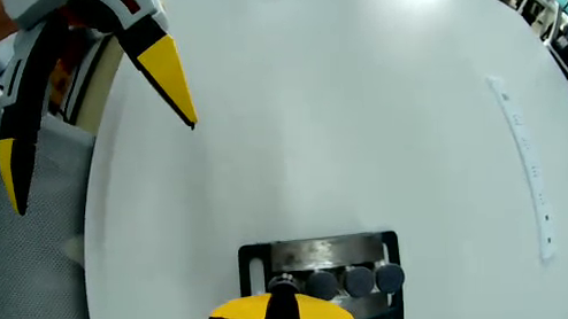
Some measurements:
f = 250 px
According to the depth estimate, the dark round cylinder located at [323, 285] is 13.2 cm from the camera.
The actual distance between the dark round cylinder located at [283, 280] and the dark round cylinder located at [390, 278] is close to 6.5 cm.
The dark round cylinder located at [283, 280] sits 13.7 cm from the camera.
